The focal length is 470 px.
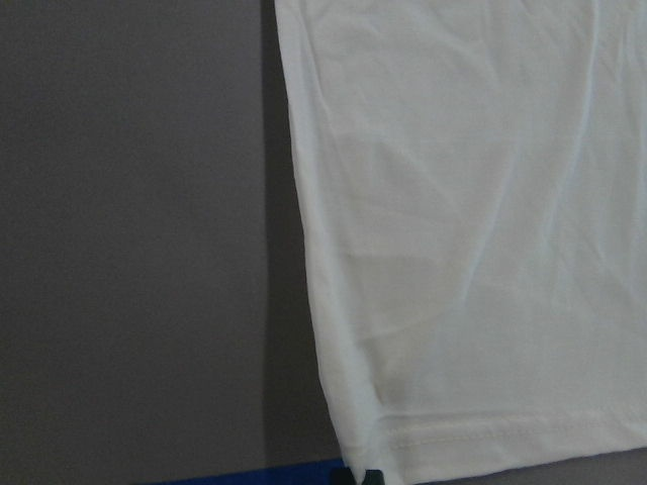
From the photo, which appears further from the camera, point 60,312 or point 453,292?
point 453,292

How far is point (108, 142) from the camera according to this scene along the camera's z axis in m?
0.173

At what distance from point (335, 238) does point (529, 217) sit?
9.8 centimetres

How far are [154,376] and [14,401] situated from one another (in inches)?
1.80

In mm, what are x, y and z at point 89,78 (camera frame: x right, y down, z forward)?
(-86, -61, 172)

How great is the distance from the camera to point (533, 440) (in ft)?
0.707

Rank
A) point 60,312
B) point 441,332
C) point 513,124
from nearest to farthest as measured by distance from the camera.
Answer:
1. point 60,312
2. point 441,332
3. point 513,124

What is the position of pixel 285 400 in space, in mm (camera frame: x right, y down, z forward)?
(-15, 60, 183)

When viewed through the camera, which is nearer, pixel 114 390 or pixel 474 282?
pixel 114 390

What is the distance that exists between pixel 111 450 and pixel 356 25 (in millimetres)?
197

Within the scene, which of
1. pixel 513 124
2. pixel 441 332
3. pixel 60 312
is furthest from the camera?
pixel 513 124

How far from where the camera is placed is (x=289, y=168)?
19.0 cm

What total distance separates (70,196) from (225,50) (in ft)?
0.267

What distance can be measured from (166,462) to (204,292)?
0.205 ft

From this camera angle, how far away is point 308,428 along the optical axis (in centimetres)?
18.4

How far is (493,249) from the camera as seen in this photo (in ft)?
0.709

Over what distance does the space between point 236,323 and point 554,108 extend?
0.615 ft

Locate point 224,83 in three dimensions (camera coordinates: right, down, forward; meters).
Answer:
(-0.039, -0.064, 0.185)

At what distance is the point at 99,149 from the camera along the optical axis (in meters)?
0.172

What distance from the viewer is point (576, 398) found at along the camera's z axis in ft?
0.741

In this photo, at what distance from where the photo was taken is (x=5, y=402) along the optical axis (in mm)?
159

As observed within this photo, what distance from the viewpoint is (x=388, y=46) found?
0.697ft

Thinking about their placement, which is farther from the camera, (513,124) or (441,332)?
(513,124)
